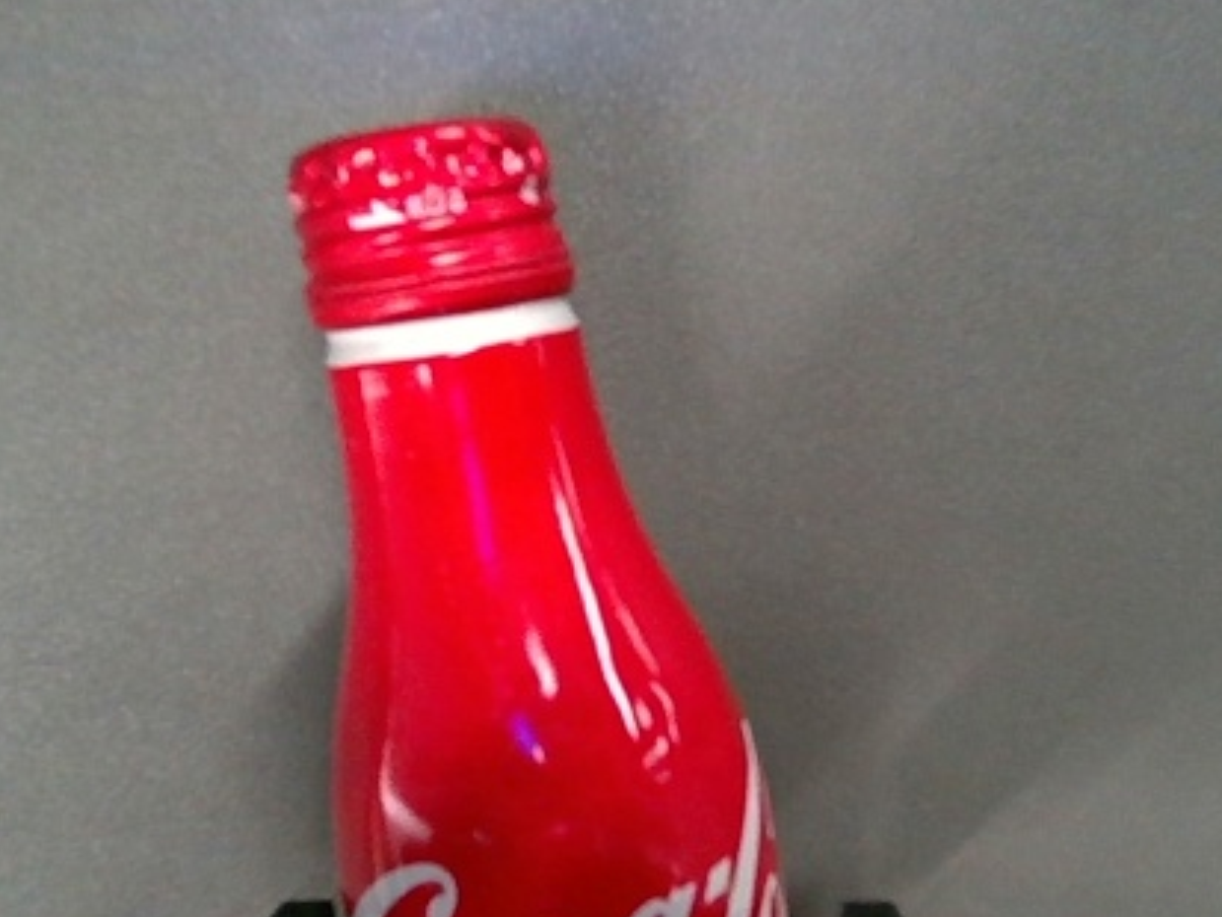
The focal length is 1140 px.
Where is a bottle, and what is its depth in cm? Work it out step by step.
Pixel: (557, 850)
Endpoints: (334, 734), (720, 673)
Span in pixels = √((720 - 334)² + (734 - 673)²) = 391 px
Actual span ≈ 4.4 cm
Depth = focal length · actual span / span in pixels = 1140 · 4.4 / 391 = 12.8 cm
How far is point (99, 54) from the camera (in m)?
0.132
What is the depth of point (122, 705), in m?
0.149
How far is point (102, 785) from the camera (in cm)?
15.1
